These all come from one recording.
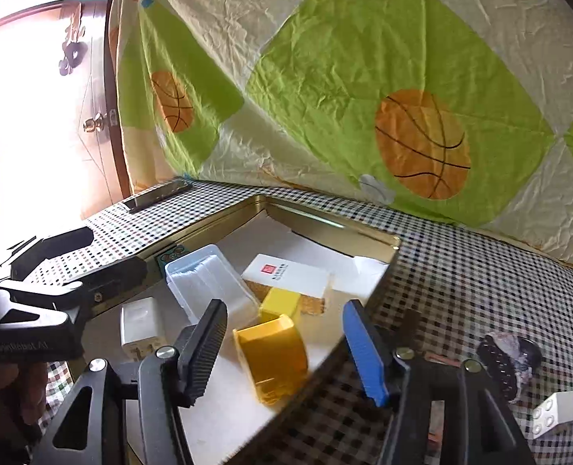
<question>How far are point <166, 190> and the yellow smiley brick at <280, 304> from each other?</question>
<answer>about 435 mm</answer>
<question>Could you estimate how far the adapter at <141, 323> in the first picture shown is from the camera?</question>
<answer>about 163 mm</answer>
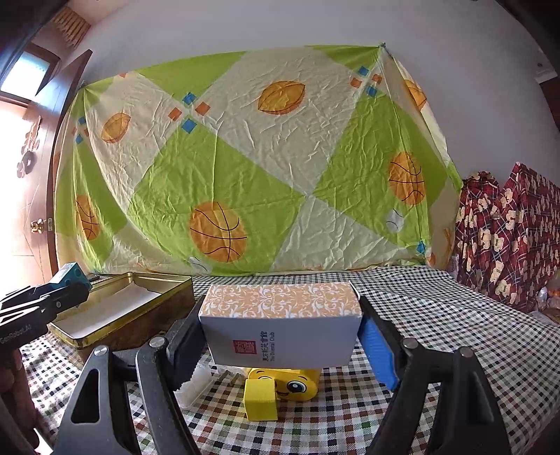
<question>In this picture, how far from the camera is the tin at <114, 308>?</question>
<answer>about 307 mm</answer>
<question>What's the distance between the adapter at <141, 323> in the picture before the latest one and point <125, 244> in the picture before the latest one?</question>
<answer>about 212 mm</answer>
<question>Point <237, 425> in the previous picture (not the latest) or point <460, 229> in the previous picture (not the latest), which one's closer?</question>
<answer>point <237, 425> in the previous picture (not the latest)</answer>
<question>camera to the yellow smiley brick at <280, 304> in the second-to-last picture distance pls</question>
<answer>about 181 mm</answer>
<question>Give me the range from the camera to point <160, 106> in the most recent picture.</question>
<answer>about 491 mm</answer>
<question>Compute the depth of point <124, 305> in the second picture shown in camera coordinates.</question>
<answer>about 327 mm</answer>
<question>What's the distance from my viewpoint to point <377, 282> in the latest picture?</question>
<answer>about 454 mm</answer>
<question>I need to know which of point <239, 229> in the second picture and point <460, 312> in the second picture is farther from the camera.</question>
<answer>point <239, 229> in the second picture</answer>
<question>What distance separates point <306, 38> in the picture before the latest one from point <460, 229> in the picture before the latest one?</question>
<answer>about 398 mm</answer>
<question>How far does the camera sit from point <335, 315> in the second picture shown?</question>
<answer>about 89 mm</answer>
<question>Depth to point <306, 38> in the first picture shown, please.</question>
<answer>about 292 mm</answer>
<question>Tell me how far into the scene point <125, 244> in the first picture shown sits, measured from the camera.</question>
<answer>about 320 mm</answer>
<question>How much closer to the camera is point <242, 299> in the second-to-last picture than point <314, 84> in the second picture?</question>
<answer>318 mm</answer>
